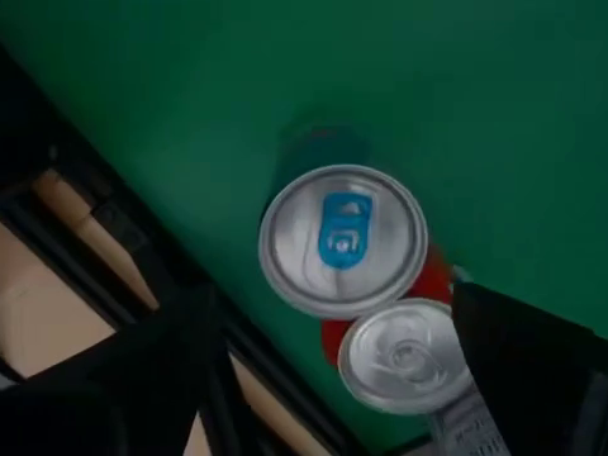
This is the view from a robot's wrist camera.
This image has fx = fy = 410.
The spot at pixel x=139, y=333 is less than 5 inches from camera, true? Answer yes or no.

Yes.

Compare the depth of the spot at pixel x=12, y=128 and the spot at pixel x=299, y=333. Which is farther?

The spot at pixel x=299, y=333.

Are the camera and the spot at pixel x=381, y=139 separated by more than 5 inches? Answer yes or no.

Yes.

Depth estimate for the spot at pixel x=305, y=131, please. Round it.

About 10 inches.

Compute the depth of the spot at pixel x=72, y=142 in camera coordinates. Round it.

About 9 inches.

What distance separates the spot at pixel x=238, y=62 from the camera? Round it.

About 9 inches.

